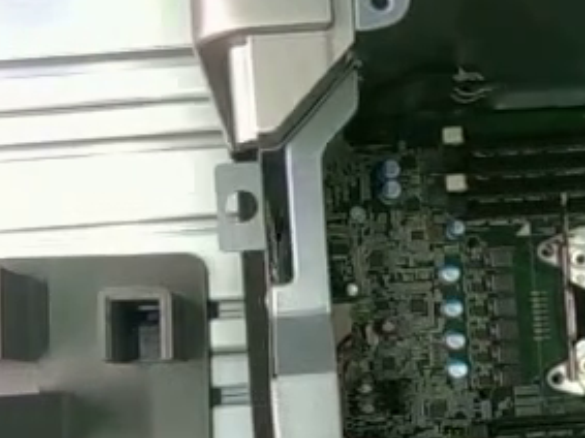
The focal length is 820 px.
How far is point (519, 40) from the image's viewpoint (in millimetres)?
286

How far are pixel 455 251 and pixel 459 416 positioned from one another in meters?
0.073

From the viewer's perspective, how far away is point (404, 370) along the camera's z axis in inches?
13.88

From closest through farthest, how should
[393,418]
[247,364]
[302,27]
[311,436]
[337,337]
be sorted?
[311,436]
[302,27]
[337,337]
[393,418]
[247,364]

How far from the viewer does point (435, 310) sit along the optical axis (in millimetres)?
356

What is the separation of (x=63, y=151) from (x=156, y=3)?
8.2 centimetres

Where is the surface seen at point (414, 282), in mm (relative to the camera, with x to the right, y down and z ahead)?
(54, 28, 359)

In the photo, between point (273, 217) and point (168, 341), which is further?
point (168, 341)

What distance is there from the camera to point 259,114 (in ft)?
0.722

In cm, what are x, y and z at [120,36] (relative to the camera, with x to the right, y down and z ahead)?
(-7.9, -8.3, 39.8)

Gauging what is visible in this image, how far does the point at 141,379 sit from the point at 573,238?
202 mm

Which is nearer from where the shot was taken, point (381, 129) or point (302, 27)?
point (302, 27)

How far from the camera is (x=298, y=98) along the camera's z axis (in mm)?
220

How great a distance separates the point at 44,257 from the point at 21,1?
0.396 feet

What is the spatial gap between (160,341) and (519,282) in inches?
6.32

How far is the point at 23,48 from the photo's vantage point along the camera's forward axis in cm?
39.8

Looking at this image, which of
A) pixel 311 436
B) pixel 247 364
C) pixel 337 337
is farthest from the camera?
pixel 247 364

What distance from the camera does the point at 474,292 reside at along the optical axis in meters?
0.357

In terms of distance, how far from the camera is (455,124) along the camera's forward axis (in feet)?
1.212

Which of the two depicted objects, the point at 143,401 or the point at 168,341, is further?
the point at 143,401

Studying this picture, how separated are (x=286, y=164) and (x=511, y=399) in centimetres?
18.0

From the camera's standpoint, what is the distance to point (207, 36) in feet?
0.740

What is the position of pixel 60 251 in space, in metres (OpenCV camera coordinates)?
(-0.106, 0.015, 0.381)
